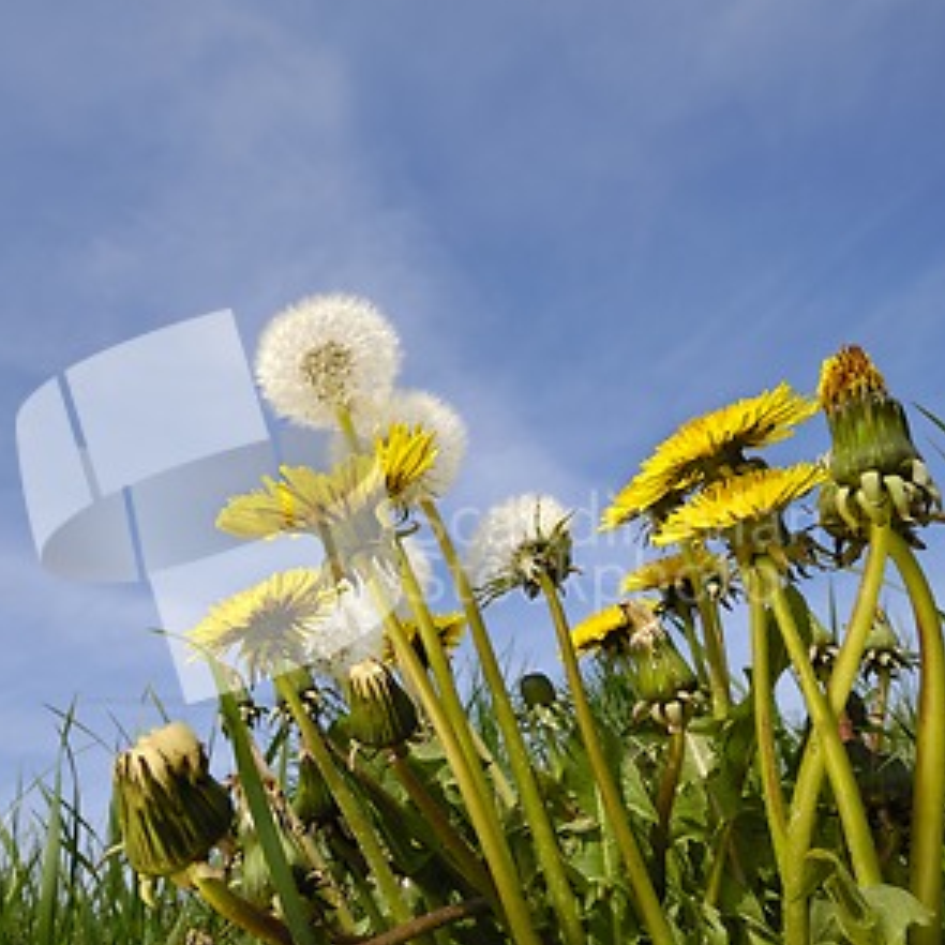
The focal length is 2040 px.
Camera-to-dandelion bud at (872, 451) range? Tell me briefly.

The depth is 0.325 m.

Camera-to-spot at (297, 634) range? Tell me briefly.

The depth is 0.390 m.

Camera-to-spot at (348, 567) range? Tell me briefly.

The depth is 0.358 m.

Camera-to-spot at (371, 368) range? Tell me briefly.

The depth is 0.379 m.

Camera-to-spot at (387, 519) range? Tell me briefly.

The depth is 0.352 m.

